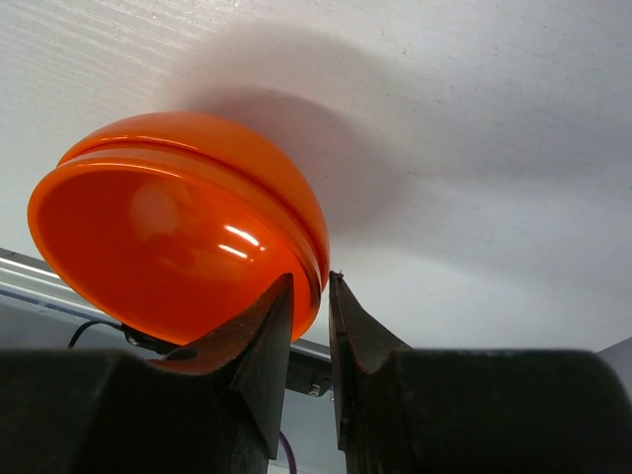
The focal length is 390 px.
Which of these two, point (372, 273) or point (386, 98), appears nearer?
point (386, 98)

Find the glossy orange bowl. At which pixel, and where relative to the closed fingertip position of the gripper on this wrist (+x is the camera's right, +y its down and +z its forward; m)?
[179, 248], offset (-0.065, -0.012, 0.040)

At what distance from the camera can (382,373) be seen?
33 millimetres

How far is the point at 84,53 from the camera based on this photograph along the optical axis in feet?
0.537

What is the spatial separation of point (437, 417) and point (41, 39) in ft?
0.682

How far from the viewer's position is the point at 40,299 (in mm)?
357

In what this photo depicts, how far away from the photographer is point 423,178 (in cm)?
18.2

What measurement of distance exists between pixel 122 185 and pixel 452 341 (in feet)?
0.804

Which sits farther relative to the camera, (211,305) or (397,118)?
(211,305)

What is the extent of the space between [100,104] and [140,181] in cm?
5.1

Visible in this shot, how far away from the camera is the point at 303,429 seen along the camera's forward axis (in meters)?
0.514

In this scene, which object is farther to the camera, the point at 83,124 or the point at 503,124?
the point at 83,124

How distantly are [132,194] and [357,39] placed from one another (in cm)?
11.2

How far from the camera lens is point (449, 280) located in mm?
237

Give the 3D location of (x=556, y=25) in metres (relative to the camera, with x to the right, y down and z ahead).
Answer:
(0.076, -0.069, 0.126)

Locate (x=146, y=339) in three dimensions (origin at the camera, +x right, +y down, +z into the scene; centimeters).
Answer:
(-16.9, 9.9, 36.7)

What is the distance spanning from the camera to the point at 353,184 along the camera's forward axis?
7.55 inches

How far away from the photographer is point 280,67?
6.03 inches
